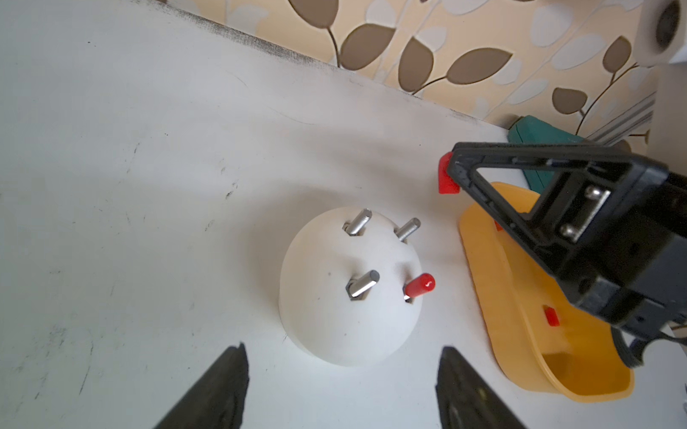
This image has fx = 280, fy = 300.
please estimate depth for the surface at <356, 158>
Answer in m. Roughly 0.400 meters
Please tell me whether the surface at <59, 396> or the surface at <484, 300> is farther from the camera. The surface at <484, 300>
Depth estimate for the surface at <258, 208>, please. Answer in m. Roughly 0.304 meters
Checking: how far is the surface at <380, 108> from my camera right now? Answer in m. Roughly 0.477 meters
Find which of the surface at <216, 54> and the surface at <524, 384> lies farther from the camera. The surface at <216, 54>
